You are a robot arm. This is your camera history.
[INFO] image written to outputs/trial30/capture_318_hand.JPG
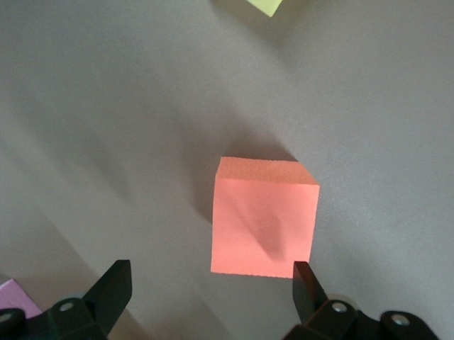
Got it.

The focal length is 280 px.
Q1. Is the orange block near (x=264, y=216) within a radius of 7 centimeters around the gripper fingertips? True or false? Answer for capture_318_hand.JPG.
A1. true

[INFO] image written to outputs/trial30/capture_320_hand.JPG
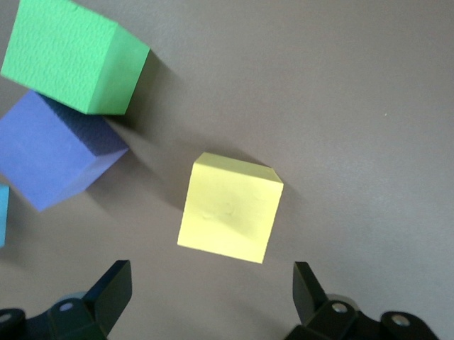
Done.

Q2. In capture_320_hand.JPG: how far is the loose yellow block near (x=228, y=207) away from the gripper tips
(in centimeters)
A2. approx. 4.6 centimeters

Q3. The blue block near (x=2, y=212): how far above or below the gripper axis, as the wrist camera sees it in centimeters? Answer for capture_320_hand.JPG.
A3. 1.8 centimeters up

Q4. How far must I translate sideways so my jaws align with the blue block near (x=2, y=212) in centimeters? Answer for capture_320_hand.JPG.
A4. 19.9 centimeters left

